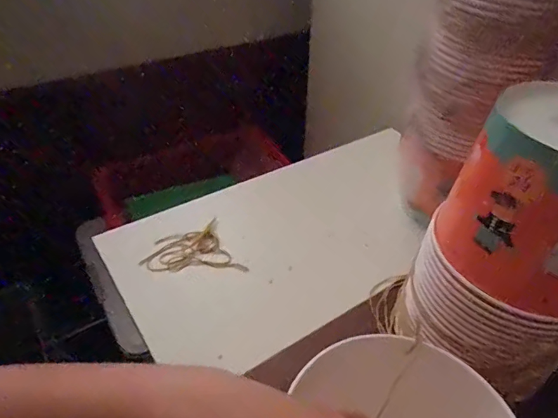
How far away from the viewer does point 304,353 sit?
1.645 ft

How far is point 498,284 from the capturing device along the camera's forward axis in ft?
1.150

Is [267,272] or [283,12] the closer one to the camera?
[267,272]

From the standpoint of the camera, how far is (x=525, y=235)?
0.317 metres

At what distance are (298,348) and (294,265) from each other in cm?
11.2

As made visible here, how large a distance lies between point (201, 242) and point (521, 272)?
1.288 feet

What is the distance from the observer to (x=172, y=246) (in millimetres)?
588

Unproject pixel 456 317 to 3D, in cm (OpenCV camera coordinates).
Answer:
(16.3, 10.0, 39.5)

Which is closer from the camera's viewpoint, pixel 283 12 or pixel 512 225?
pixel 512 225

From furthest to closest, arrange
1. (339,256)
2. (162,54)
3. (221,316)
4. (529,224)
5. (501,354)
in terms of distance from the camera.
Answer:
1. (162,54)
2. (339,256)
3. (221,316)
4. (501,354)
5. (529,224)

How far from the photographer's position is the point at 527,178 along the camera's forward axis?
11.98 inches

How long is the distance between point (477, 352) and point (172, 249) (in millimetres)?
385

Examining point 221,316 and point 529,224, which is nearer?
point 529,224

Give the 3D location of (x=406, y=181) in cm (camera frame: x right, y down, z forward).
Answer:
(18.4, -4.0, 62.0)

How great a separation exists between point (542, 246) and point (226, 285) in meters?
0.366

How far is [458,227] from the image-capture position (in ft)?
1.206

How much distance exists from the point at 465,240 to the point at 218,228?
0.344 metres

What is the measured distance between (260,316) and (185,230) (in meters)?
0.168

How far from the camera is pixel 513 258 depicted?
1.081 ft

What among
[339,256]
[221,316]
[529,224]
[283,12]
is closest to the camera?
[529,224]

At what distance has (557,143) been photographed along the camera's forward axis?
0.309m

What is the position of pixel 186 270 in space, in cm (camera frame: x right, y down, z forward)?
(-12.0, 7.9, 56.6)

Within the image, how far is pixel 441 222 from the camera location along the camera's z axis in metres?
0.398
